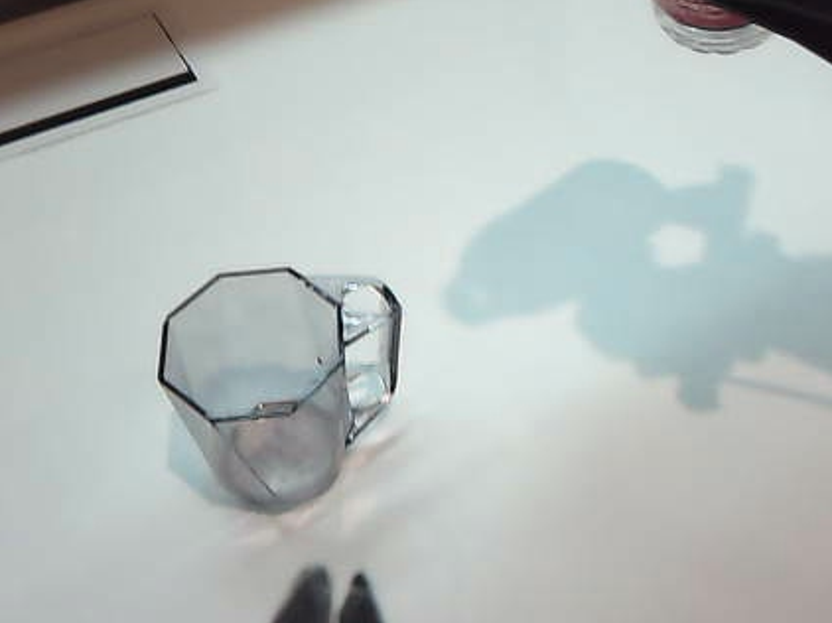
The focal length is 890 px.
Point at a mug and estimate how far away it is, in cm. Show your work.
Location: (278, 359)
Edges: (262, 506), (290, 269)
Size in the image = √((290 − 262)² + (506 − 269)²) = 239 px
Physical size ≈ 11.6 cm
Depth = focal length × physical size ÷ size in the image = 890 × 11.6 ÷ 239 = 43.2 cm
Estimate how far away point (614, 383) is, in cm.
48.9
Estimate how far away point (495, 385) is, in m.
0.49
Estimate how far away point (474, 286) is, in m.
0.53
